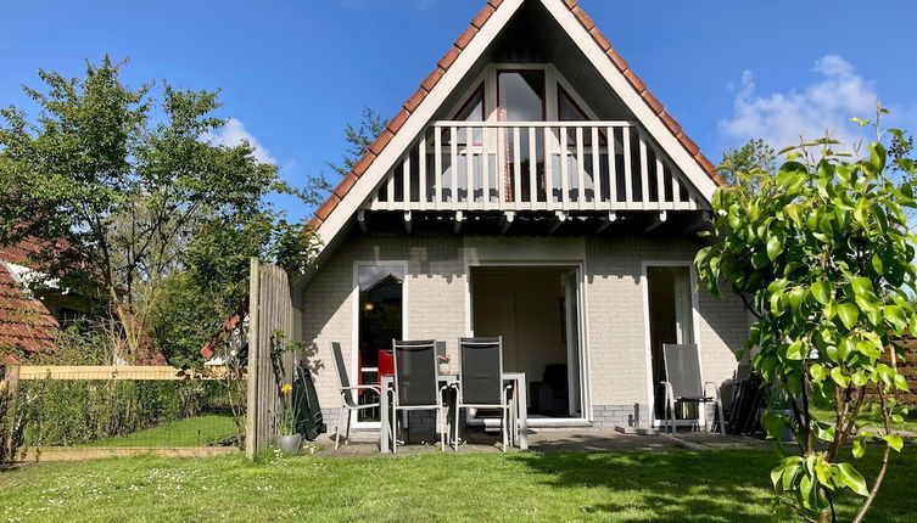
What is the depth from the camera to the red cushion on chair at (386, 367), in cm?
780.5
